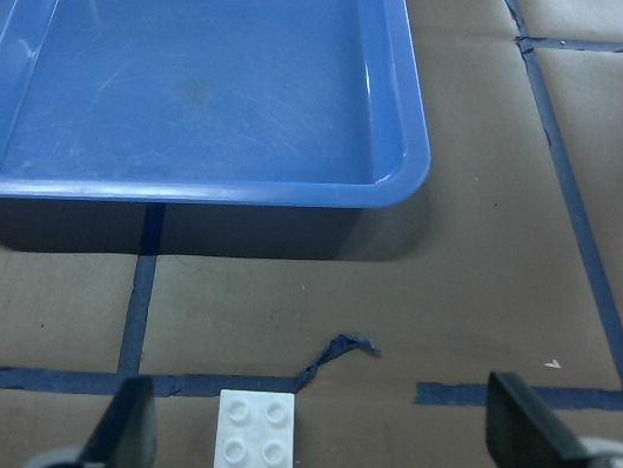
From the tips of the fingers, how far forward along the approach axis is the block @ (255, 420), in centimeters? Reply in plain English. Projected onto the approach axis, the distance from the fingertips to the block @ (255, 420) comes to 6.3cm.
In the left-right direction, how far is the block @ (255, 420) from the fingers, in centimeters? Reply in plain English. The TCP must translate sideways to align with the block @ (255, 420), by 2.1cm left.
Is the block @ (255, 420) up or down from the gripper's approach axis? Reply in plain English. For pointing at the block @ (255, 420), the required vertical shift in the gripper frame is down.
